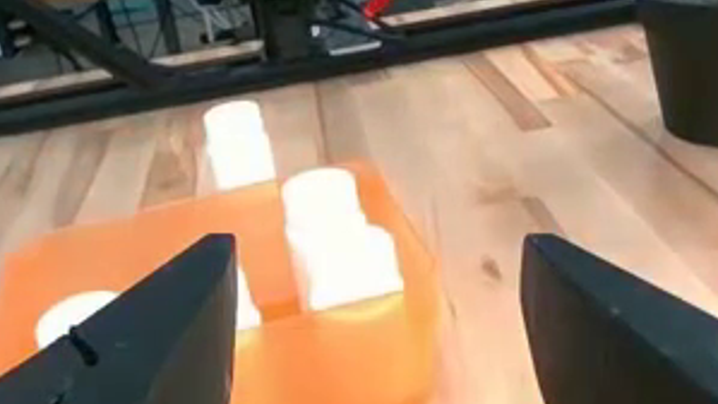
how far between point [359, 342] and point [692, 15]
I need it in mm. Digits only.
309

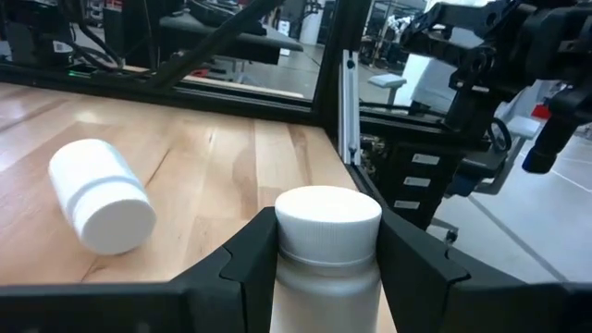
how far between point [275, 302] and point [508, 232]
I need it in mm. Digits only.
2087

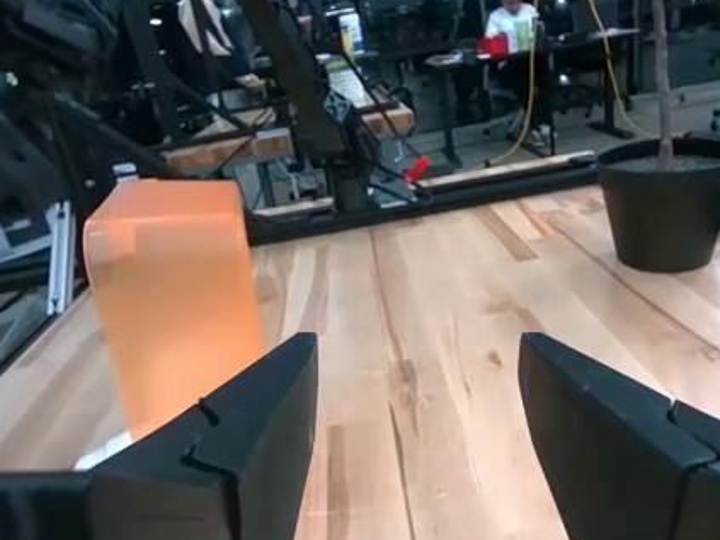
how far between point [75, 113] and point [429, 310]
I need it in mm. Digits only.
507

